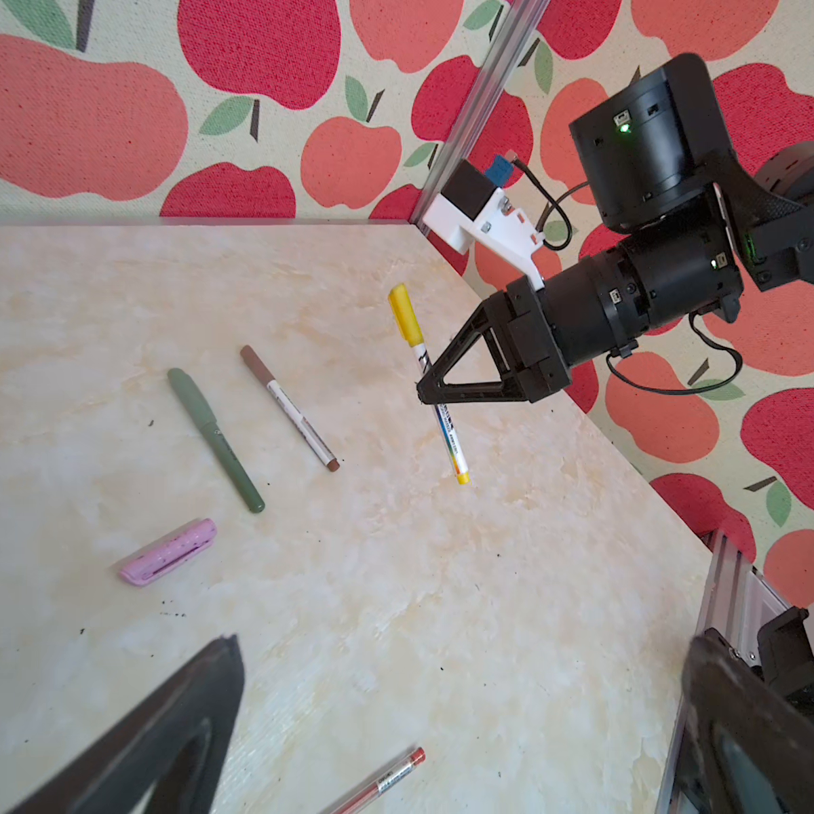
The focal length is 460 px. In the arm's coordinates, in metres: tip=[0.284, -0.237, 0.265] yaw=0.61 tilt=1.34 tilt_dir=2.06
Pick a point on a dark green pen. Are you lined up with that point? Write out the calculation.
Dark green pen: pixel (183, 385)
Going straight down, the gripper lands: below the picture
Gap right in the picture ≈ -0.131 m
Gap up in the picture ≈ 0.256 m
Picture right, in the arm's axes = (cos(yaw), sin(yaw)) = (cos(0.61), sin(0.61)) = (0.820, 0.573)
Picture up, in the arm's axes = (-sin(yaw), cos(yaw)) = (-0.573, 0.820)
Move = gap right * picture right + gap up * picture up = -0.131 * (0.820, 0.573) + 0.256 * (-0.573, 0.820) = (-0.254, 0.135) m
Target = tip + move = (0.284, -0.237) + (-0.254, 0.135) = (0.030, -0.102) m
Length of the move = sqrt((-0.254)^2 + 0.135^2) = 0.288 m
Lined up (within 0.02 m)? 0.288 >= 0.02, so no
